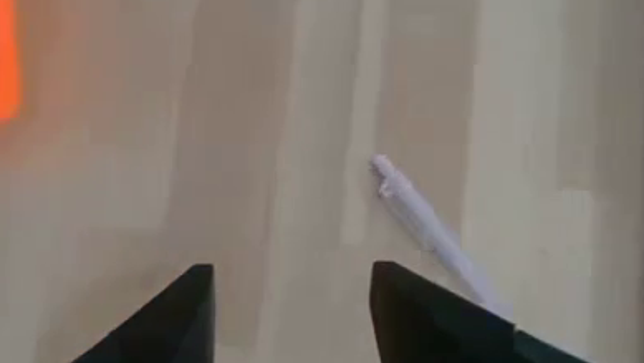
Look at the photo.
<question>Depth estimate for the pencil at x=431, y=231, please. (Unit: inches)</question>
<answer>10.4 inches</answer>
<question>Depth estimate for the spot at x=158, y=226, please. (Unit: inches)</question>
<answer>9.3 inches</answer>
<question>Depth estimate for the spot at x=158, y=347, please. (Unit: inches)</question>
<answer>2.7 inches</answer>
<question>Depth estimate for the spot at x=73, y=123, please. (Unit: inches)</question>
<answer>9.3 inches</answer>
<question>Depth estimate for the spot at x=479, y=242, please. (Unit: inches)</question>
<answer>10.6 inches</answer>
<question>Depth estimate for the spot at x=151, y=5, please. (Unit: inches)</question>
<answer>10.0 inches</answer>
